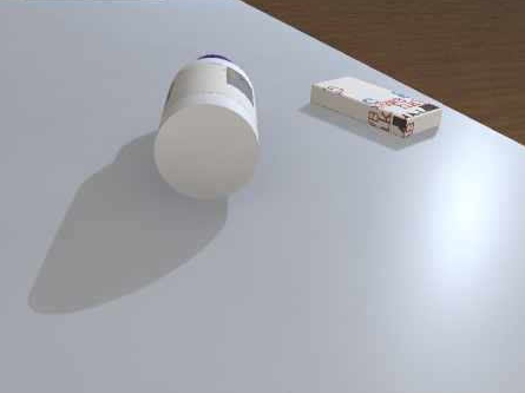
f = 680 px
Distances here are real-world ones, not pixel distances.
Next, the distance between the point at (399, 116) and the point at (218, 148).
Approximately 130 mm
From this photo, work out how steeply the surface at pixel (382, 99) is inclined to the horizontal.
Approximately 0 degrees
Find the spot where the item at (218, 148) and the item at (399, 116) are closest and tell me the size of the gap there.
Approximately 58 mm
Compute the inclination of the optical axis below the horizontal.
Approximately 27 degrees
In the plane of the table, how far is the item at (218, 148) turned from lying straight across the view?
Approximately 88 degrees
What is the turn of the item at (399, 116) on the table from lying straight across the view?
Approximately 48 degrees
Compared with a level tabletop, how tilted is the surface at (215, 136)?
Approximately 90 degrees
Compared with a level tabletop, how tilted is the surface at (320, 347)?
Approximately 0 degrees
